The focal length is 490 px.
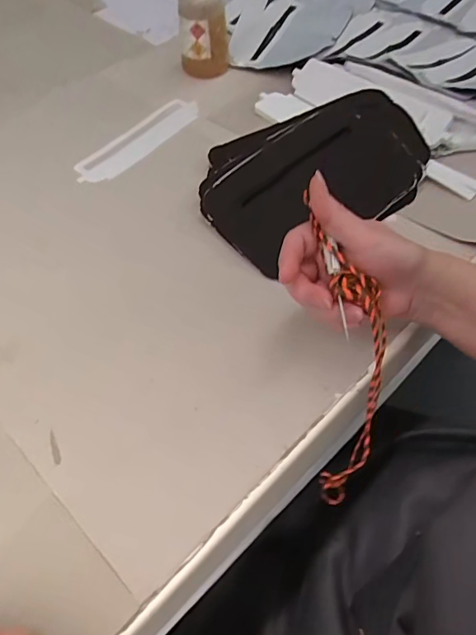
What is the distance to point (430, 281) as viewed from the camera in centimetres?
36.0

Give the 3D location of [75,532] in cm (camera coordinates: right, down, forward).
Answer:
(-11.1, 14.7, 33.5)

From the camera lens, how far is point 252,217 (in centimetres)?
49.4

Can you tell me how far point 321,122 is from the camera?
52.5 centimetres

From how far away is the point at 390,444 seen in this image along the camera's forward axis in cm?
55.7

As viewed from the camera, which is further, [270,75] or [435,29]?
[435,29]

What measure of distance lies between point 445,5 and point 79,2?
59.7 cm

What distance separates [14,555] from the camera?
0.327 meters

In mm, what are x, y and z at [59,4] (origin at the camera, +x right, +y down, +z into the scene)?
(-298, -524, 812)

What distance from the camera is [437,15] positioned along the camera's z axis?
0.765 meters

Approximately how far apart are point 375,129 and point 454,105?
110 millimetres

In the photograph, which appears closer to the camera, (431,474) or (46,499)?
(46,499)

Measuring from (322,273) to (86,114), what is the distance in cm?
46.5

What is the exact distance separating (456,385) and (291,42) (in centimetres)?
53.6

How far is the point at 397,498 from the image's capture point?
0.521 m

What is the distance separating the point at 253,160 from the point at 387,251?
0.720 ft

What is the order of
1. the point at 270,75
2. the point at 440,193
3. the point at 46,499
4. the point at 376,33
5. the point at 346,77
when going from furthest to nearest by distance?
1. the point at 376,33
2. the point at 270,75
3. the point at 346,77
4. the point at 440,193
5. the point at 46,499

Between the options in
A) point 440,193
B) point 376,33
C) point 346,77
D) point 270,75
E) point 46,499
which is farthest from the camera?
point 376,33

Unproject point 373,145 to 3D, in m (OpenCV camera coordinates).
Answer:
(0.145, -0.184, 0.519)

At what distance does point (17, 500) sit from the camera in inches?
13.74

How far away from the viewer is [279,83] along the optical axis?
625mm

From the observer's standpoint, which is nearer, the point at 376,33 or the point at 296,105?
the point at 296,105

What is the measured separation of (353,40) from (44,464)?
2.218 feet
